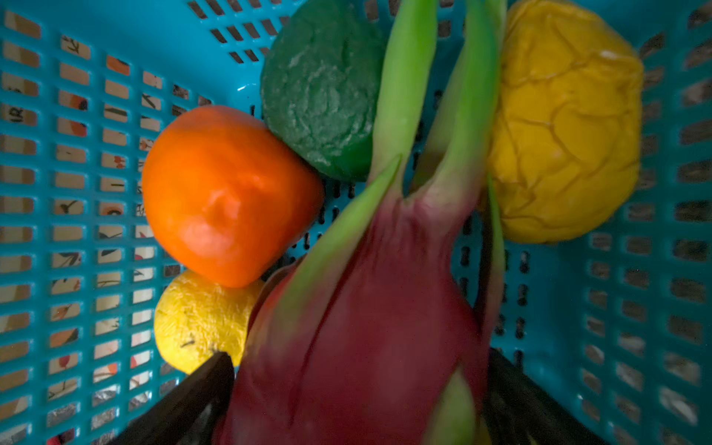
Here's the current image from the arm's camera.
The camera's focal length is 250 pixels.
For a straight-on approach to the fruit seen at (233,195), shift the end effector four centimetres left and five centimetres up.
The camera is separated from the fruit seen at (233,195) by nine centimetres.
